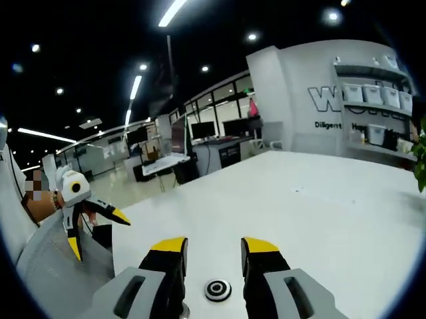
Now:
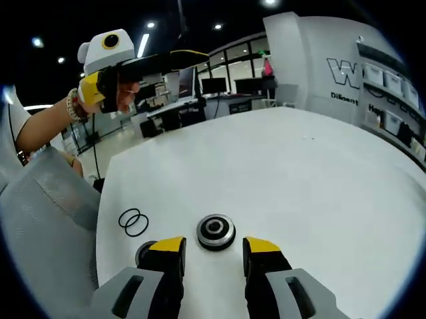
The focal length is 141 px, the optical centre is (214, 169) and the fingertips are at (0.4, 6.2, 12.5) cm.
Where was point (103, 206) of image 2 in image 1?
[117, 266]
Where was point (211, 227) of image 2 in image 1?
[214, 288]
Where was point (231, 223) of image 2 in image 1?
[229, 284]
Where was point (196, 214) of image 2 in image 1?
[201, 277]
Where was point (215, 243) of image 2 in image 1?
[218, 297]
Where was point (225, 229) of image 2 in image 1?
[224, 288]
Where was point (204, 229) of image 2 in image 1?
[209, 289]
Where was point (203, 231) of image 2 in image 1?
[208, 291]
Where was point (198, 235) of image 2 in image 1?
[205, 293]
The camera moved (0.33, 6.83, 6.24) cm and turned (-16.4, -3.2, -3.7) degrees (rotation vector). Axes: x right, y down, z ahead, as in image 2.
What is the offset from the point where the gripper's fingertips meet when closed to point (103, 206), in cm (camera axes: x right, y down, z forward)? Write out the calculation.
Same point in image 1: (117, 266)
Lens distortion: too large to triangulate
Depth by eye: about 21.6 cm
Right of the camera: about -22.9 cm
Down from the camera: about 7.6 cm
From the fingertips = (right, down, depth) - fingertips = (-22.9, 7.6, 21.6) - (0.4, 6.2, 12.5) = (-23.3, 1.4, 9.1) cm
Would closing now pinch that exact spot? no
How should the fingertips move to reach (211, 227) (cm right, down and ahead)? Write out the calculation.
Same point in image 1: (214, 288)
Lens distortion: too large to triangulate
Depth by eye: about 14.2 cm
Right of the camera: about -0.4 cm
Down from the camera: about 6.2 cm
From the fingertips = (right, down, depth) - fingertips = (-0.4, 6.2, 14.2) - (0.4, 6.2, 12.5) = (-0.8, 0.0, 1.7) cm
Would closing now pinch that exact spot? no
